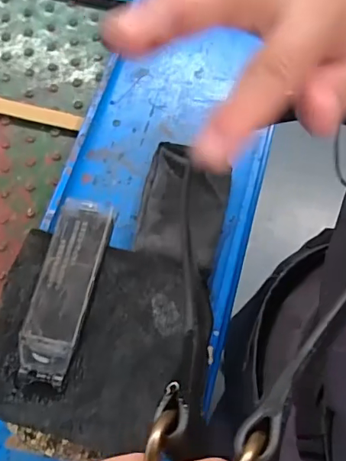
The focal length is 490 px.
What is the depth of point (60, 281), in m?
0.394
